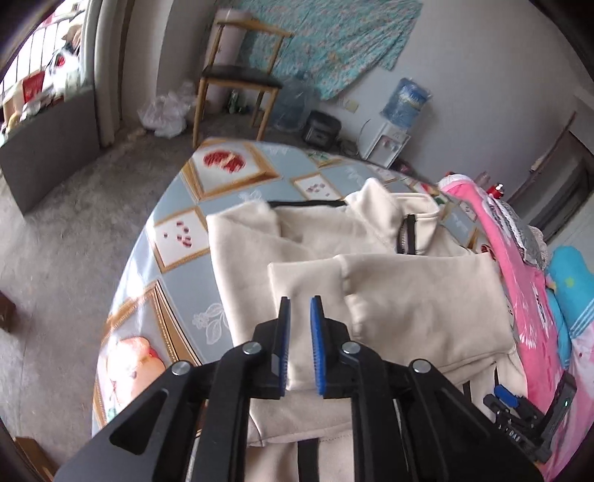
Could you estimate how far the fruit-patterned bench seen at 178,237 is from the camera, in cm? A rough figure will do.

21 centimetres.

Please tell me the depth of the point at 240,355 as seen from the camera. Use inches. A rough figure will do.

3 inches.

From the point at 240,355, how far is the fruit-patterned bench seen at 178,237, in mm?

182 millimetres.

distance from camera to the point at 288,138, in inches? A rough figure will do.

56 inches.

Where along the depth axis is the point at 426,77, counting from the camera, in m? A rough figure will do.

1.17 metres.

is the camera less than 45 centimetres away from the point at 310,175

Yes.

